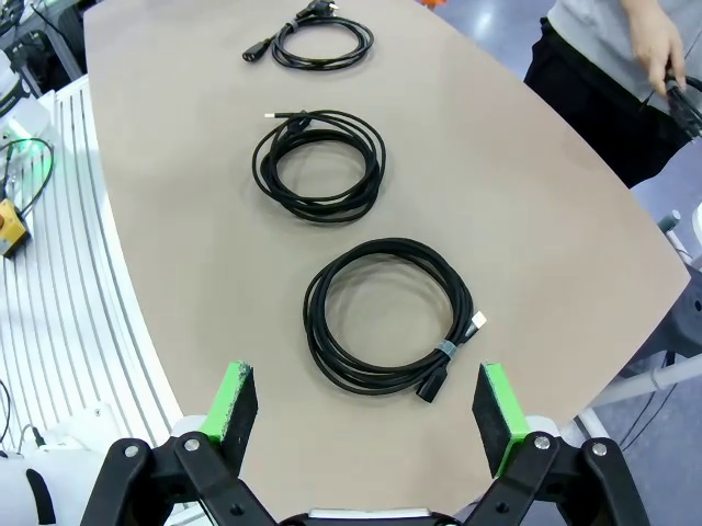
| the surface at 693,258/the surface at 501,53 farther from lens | the surface at 501,53 |
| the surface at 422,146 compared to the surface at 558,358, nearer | the surface at 558,358 |
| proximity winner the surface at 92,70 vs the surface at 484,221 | the surface at 484,221 |
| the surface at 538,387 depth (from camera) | 345 millimetres |
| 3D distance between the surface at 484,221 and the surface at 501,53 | 2030 millimetres |
